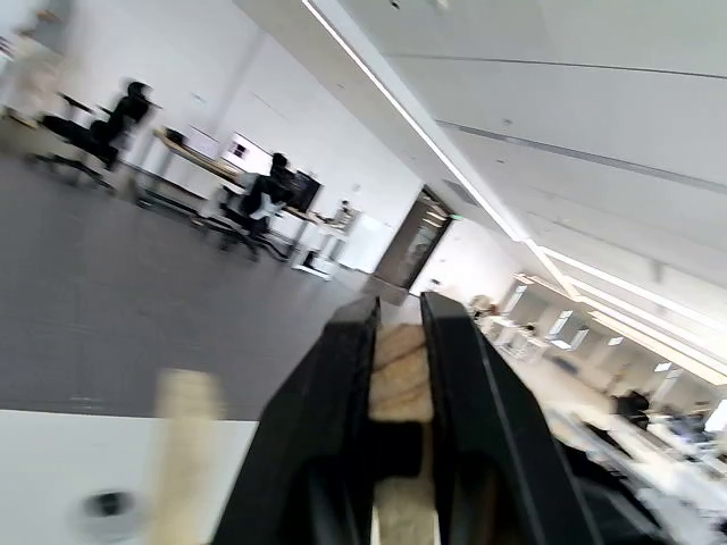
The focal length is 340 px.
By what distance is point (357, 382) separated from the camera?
6.5cm

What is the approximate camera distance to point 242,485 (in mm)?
55

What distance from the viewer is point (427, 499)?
0.068 meters

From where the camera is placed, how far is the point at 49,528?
27.8 centimetres

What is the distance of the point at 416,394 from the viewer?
0.218 ft

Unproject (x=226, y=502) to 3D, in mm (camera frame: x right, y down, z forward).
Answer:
(-24, 33, 53)

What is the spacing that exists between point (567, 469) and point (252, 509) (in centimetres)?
4.8

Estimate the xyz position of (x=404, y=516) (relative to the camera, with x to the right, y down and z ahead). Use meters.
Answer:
(0.004, 0.046, 0.070)

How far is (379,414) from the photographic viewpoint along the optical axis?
0.212 feet

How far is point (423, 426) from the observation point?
0.206ft

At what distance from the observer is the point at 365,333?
0.075 meters

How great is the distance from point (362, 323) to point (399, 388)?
0.055ft

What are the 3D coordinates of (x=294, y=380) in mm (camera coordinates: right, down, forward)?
(-17, 18, 67)

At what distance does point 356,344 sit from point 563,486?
42 millimetres

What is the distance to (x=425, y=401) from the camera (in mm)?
65
